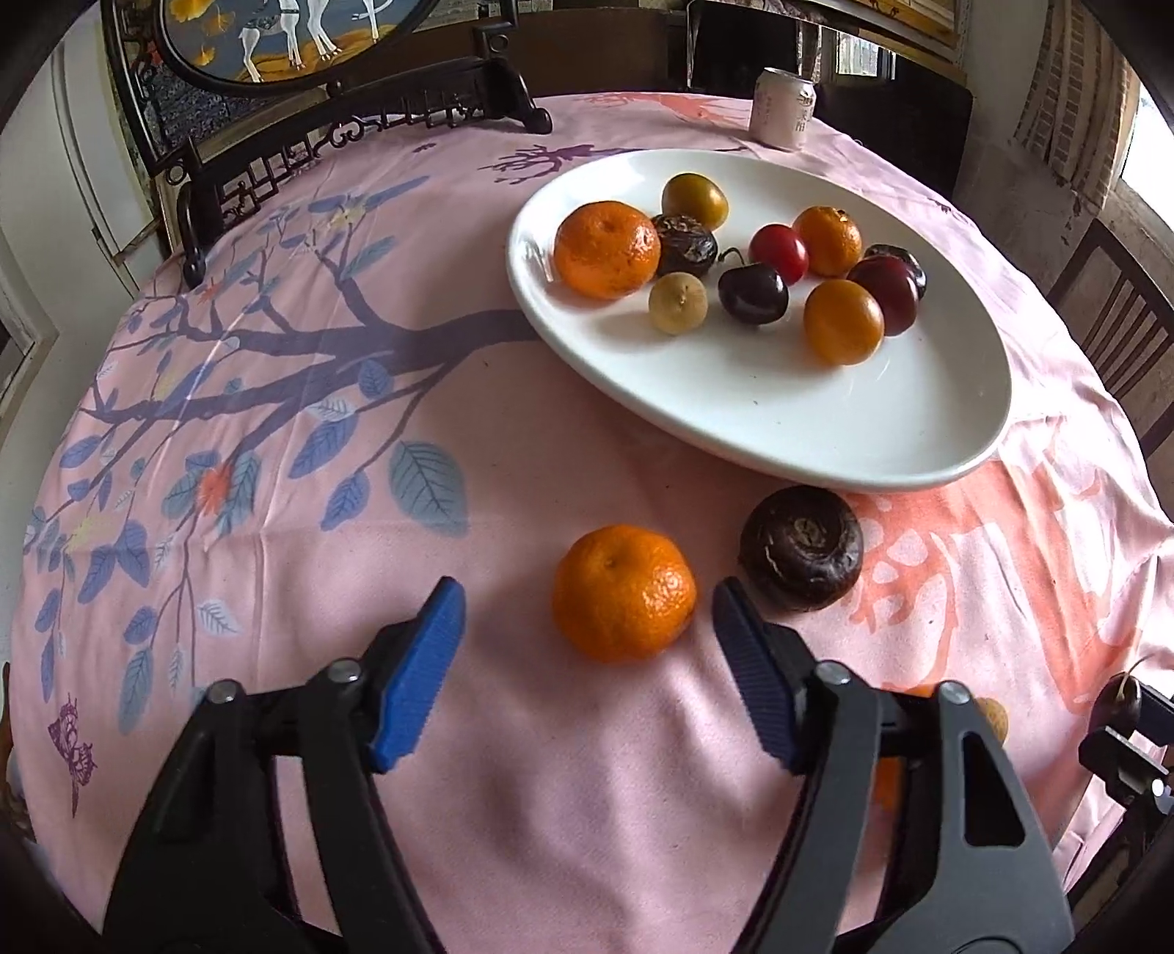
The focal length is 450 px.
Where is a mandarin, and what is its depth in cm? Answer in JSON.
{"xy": [624, 591], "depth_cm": 10.5}
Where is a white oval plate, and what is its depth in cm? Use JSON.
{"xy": [844, 433], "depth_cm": 15.4}
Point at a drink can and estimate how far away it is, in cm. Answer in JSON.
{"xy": [782, 108], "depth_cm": 31.5}
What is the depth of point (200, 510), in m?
0.146
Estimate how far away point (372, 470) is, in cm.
15.6
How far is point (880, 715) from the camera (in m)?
0.058
